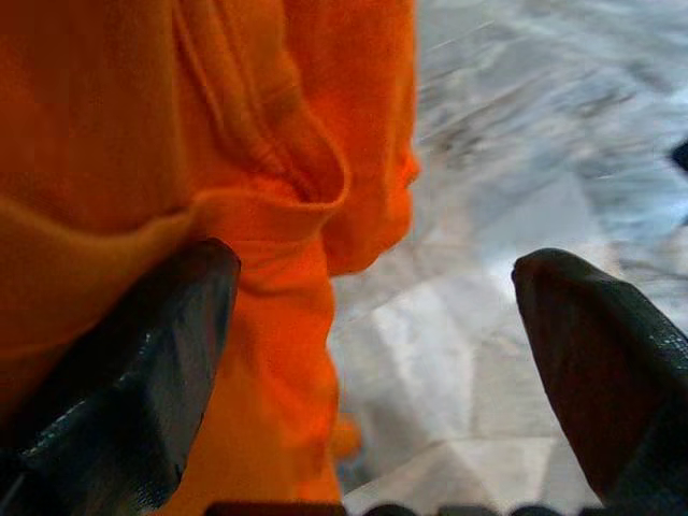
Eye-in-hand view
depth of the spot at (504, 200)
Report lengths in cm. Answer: 96 cm
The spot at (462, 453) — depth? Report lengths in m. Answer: 0.70 m
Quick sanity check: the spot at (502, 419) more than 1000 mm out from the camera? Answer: nope
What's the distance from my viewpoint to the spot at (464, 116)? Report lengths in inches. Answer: 44 in
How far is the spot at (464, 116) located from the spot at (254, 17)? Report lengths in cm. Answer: 112 cm
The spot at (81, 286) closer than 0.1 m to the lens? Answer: yep
